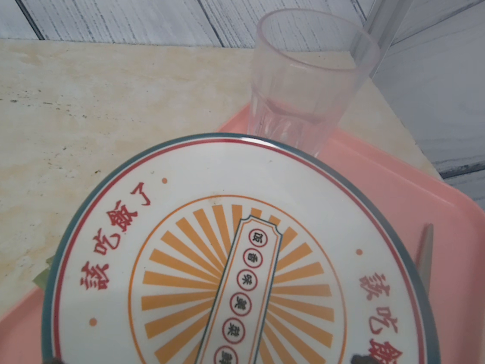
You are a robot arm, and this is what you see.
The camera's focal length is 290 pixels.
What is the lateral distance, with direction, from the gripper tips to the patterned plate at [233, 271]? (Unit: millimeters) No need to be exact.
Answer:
12 mm right.
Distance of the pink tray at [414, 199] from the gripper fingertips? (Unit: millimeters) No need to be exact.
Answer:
229 mm.
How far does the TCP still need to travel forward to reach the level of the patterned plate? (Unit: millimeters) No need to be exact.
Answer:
74 mm.
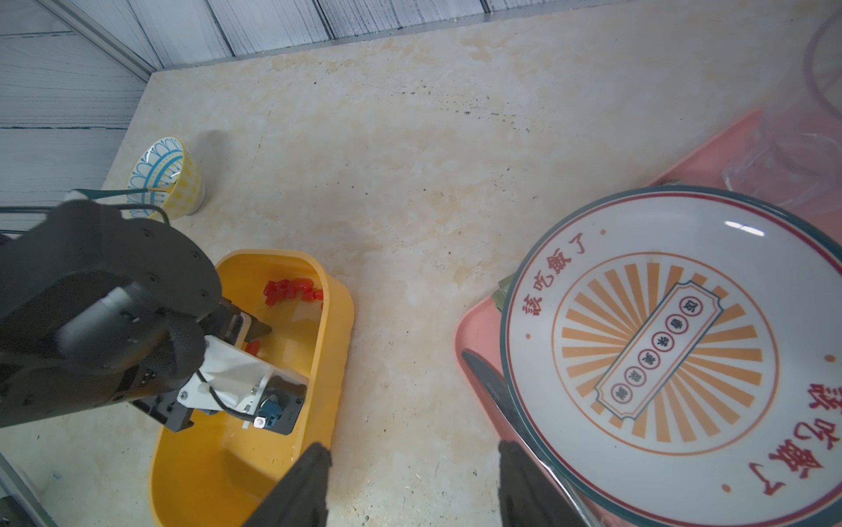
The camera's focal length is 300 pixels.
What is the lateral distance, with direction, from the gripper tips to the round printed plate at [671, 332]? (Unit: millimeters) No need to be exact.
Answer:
174 mm right.
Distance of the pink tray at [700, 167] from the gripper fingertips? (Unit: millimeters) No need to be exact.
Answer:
293 mm.
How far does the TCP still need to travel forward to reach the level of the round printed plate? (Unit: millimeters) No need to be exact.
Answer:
105 mm.
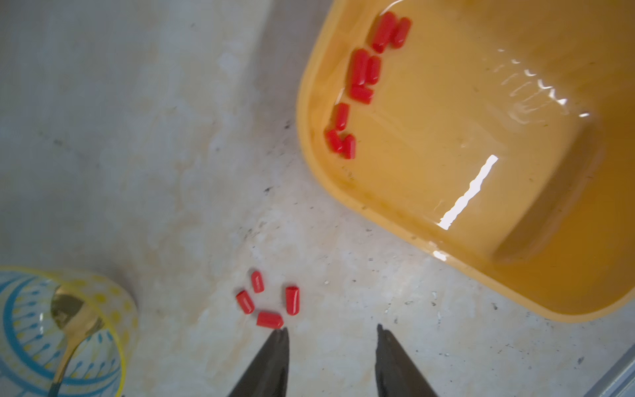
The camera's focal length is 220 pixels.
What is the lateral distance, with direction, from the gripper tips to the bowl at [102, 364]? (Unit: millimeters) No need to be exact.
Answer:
192 mm left.
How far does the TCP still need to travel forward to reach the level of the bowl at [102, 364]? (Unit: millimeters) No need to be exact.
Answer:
52 mm.
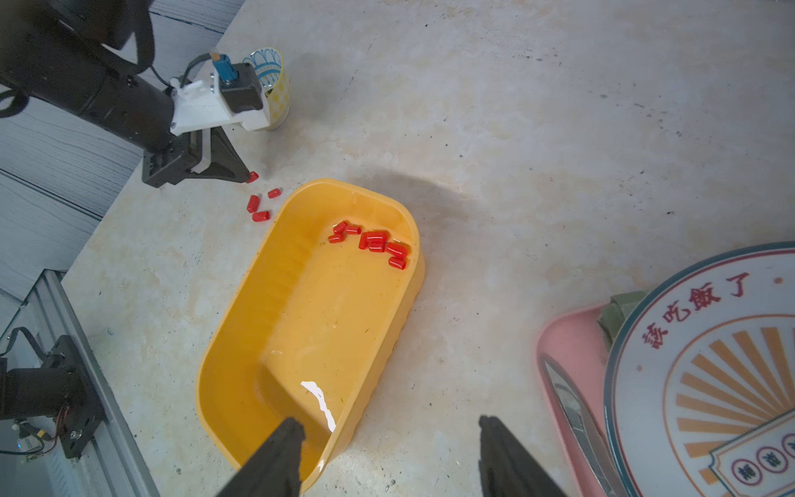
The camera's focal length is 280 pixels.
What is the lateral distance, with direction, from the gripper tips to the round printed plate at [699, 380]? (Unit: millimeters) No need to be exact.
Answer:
196 mm right.
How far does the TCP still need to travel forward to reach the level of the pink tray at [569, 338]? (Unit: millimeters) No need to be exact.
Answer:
110 mm.
